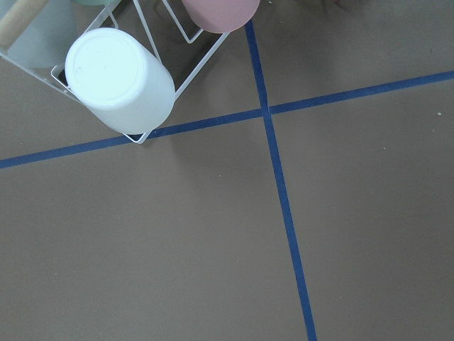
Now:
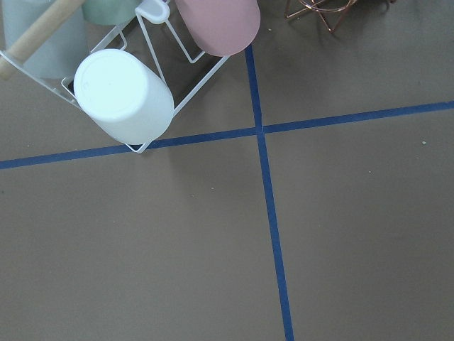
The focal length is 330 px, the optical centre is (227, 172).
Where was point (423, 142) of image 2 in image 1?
[439, 113]
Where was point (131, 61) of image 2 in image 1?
[127, 41]
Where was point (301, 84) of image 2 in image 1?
[306, 59]
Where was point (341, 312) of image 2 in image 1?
[361, 296]
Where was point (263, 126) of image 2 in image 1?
[269, 106]
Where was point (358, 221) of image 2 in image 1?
[374, 200]
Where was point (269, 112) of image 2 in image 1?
[274, 91]
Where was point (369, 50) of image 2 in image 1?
[377, 18]
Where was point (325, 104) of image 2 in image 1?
[334, 79]
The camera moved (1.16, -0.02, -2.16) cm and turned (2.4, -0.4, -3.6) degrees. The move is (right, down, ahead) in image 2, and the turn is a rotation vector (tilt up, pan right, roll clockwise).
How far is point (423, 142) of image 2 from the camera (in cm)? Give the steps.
Match in image 1: (439, 113)
Lens distortion: small
Corrected for the turn = (439, 113) rotated by (-2.4, 0.4, 3.6) degrees = (444, 140)
Disparity in x = 444 - 423 = 21 px
Pixels from centre = 444 - 227 = 217 px
Depth = (focal length * move right - pixels from centre * move ahead) / disparity = (330 * 1.16 - 217 * (-2.16)) / 21 = (382.8 - (-468.72)) / 21 = 851.52 / 21 = 40.5 cm
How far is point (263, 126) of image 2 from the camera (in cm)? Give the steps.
Match in image 1: (269, 106)
Lens distortion: small
Corrected for the turn = (269, 106) rotated by (-2.4, 0.4, 3.6) degrees = (275, 123)
Disparity in x = 275 - 263 = 12 px
Pixels from centre = 275 - 227 = 48 px
Depth = (focal length * move right - pixels from centre * move ahead) / disparity = (330 * 1.16 - 48 * (-2.16)) / 12 = (382.8 - (-103.68)) / 12 = 486.48 / 12 = 40.5 cm
